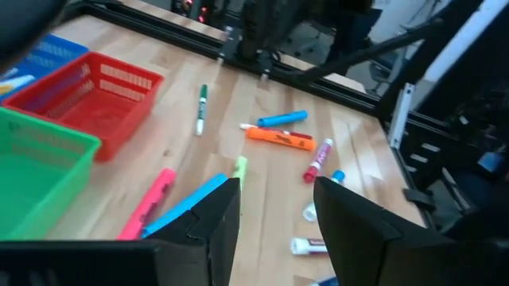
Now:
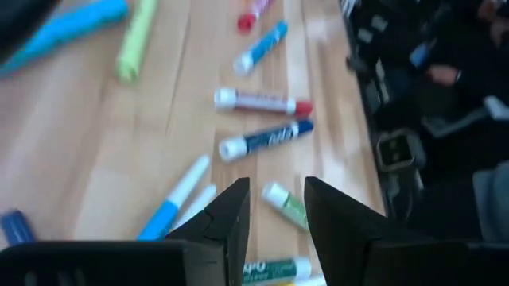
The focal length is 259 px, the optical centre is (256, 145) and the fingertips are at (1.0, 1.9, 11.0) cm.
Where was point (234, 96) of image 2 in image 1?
[307, 245]
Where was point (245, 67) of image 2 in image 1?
[313, 214]
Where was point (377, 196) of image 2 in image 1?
out of view
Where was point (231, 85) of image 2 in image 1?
[303, 235]
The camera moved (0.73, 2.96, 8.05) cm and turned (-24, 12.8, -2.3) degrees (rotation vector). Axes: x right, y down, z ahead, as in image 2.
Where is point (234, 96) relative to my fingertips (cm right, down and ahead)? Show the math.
In image 1: (307, 245)
Lens distortion: small
With the camera's turn undone = (307, 245) rotated by (24, -12.8, 2.3) degrees = (245, 132)
Parallax in y = 132 - 96 = 36 px
Pixels from centre = 132 - 145 = -13 px
Depth = (focal length * move down - pixels from centre * move ahead) / parallax = (259 * 2.96 - (-13) * 8.05) / 36 = (766.64 - (-104.65)) / 36 = 871.29 / 36 = 24.2 cm
Right of the camera = (x - centre x) * depth / focal length = (234 - 256) * 24.2 / 259 = -2.1 cm
Down from the camera = (y - centre y) * depth / focal length = (96 - 145) * 24.2 / 259 = -4.6 cm
Offset = (right, down, depth) - fingertips = (-2.1, -4.6, 24.2) - (1.0, 1.9, 11.0) = (-3.1, -6.5, 13.2) cm
Between the fingers? no
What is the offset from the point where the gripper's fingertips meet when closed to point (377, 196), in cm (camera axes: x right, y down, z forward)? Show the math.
In image 1: out of view, so can't triangulate
Estimated depth: about 32.6 cm
Right of the camera: about 15.4 cm
Down from the camera: about 6.5 cm
Offset = (right, down, depth) - fingertips = (15.4, 6.5, 32.6) - (1.0, 1.9, 11.0) = (14.4, 4.6, 21.6) cm
Between the fingers? no
